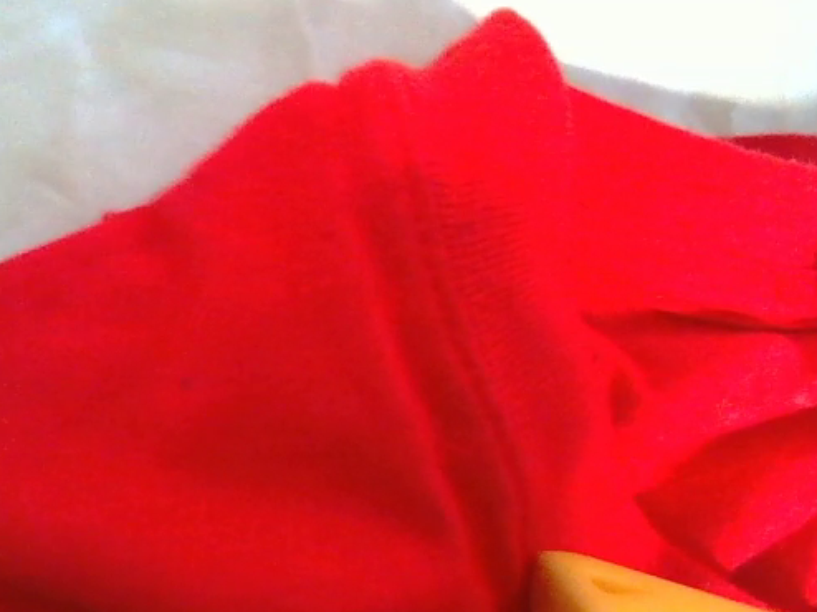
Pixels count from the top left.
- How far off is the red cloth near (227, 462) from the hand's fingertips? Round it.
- About 0.03 m
